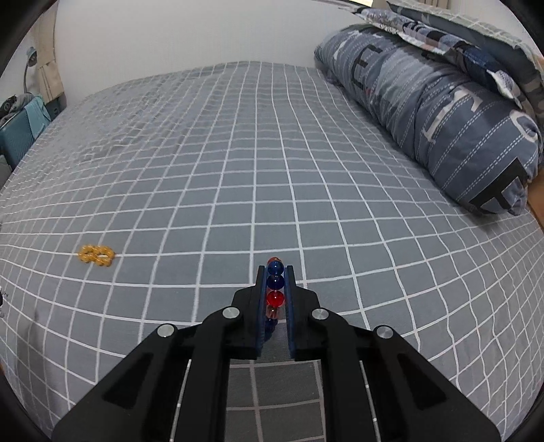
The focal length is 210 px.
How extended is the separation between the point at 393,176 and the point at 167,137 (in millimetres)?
468

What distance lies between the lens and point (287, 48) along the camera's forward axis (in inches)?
27.17

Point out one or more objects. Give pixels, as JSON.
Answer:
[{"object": "yellow bead bracelet", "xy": [96, 255]}]

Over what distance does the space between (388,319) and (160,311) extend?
208 millimetres

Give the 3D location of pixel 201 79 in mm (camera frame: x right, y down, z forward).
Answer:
(-296, -548, 630)

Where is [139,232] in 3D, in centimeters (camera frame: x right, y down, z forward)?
(-16.6, 1.3, 21.3)

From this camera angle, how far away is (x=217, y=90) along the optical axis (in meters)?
0.570

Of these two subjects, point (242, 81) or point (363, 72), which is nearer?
point (363, 72)

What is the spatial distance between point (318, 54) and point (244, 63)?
323mm

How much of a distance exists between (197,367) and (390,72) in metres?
0.578

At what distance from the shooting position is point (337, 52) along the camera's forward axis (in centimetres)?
53.6

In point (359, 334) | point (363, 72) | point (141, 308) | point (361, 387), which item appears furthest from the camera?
point (363, 72)

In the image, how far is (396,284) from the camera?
0.182 meters

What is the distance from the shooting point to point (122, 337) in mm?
129

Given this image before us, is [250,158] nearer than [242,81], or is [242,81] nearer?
[250,158]

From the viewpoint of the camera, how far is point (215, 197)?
0.868ft

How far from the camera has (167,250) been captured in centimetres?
20.1

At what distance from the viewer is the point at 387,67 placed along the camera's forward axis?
35.4 centimetres
